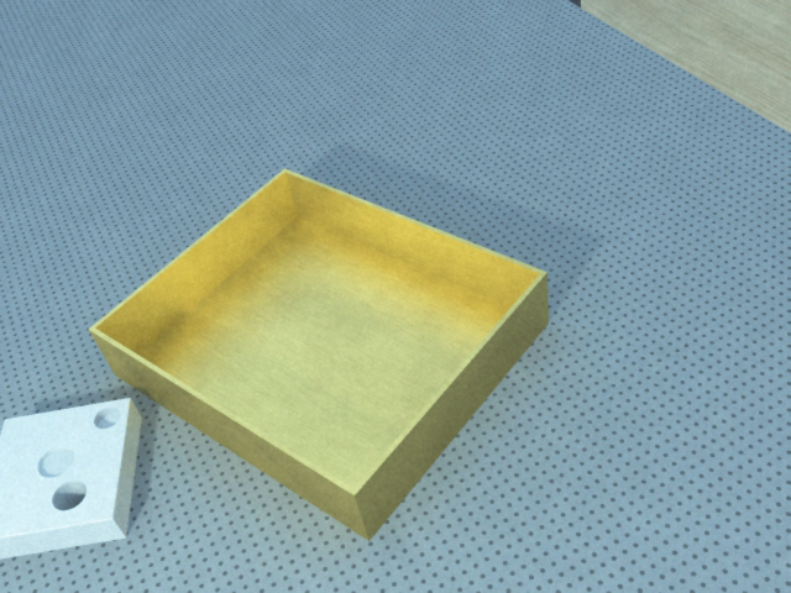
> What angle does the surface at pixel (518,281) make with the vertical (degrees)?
0 deg
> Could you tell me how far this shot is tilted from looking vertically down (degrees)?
45 deg
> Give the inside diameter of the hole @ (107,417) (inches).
0.8 in
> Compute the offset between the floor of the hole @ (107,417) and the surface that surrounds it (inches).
0.3 in
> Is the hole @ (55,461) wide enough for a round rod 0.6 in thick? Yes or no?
yes
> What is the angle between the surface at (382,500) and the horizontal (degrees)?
90 deg
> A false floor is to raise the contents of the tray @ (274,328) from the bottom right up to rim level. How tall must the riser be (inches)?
2.0 in
